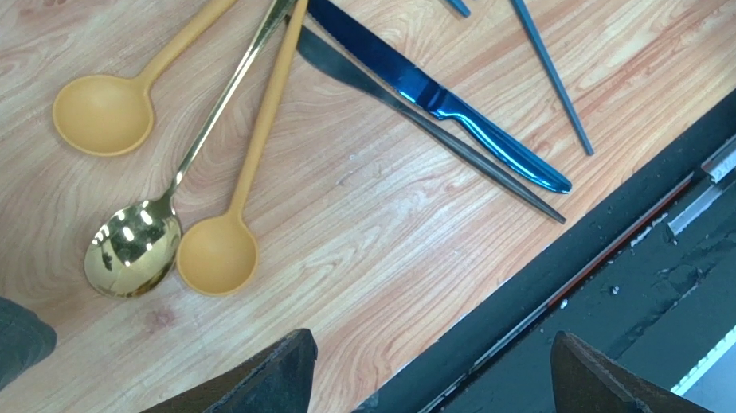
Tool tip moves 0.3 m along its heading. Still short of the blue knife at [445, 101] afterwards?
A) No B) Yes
A
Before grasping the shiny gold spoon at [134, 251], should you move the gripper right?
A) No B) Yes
A
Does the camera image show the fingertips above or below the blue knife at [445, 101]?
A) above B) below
B
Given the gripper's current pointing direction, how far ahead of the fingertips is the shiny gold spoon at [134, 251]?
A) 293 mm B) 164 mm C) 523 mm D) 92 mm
D
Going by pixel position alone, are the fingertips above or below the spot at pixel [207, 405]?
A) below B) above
B
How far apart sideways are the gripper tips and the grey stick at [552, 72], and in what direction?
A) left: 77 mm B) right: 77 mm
B
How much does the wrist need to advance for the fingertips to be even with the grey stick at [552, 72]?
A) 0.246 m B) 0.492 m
A
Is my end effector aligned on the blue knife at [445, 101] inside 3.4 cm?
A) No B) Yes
A
